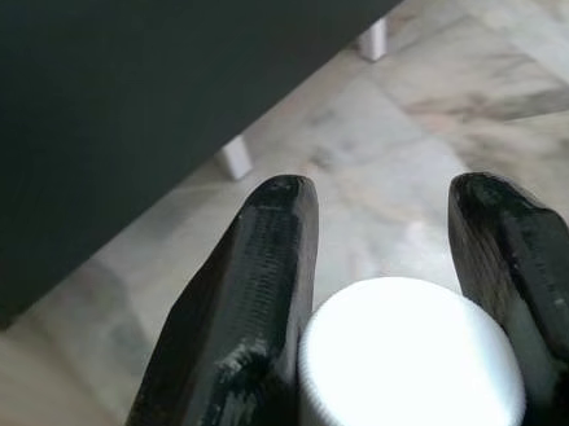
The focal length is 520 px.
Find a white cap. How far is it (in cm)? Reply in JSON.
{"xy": [410, 369], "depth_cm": 6.1}
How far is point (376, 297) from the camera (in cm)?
7.0
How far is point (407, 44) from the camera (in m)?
1.127
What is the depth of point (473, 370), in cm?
6.2
